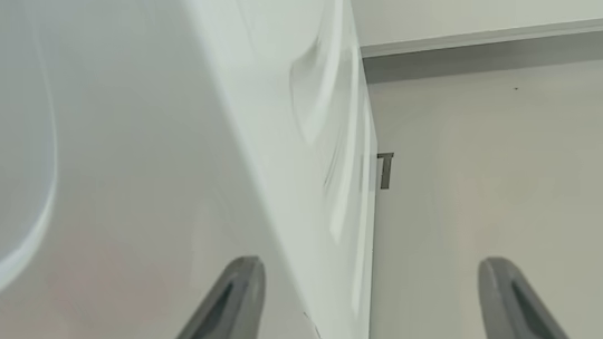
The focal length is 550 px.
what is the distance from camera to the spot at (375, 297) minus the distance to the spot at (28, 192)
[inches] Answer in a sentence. The spot at (375, 297) sits 10.4 inches further back.
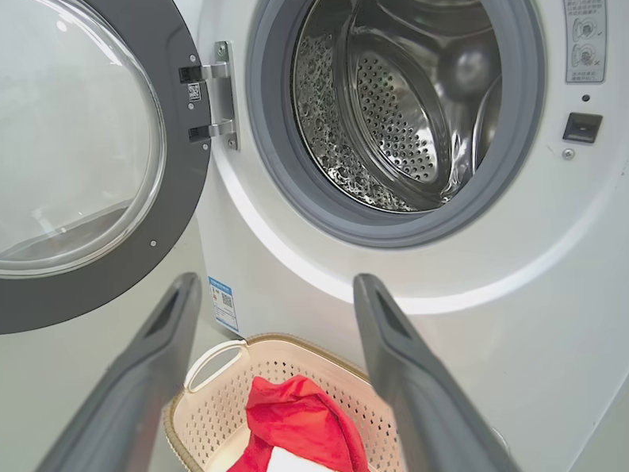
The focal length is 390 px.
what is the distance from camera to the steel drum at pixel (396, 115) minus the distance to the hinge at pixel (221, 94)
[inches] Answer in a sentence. The steel drum at pixel (396, 115) sits 11.0 inches further back.
